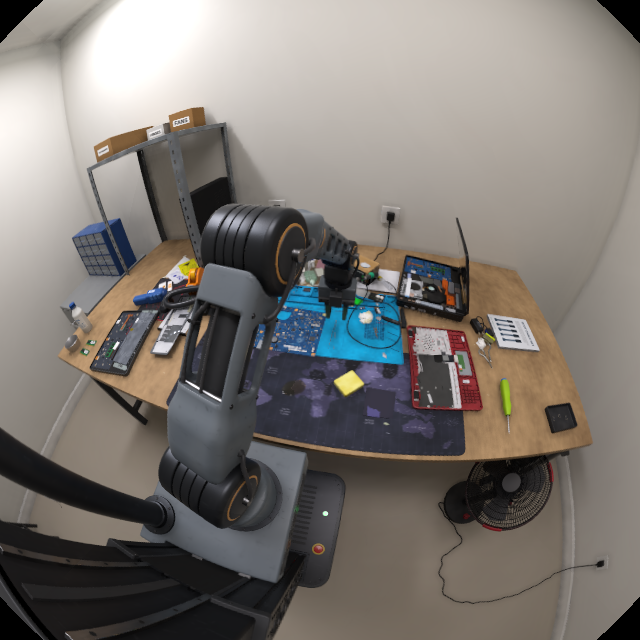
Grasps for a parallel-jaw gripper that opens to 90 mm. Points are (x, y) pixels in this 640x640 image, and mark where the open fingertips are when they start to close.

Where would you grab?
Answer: [[334, 391], [361, 375]]

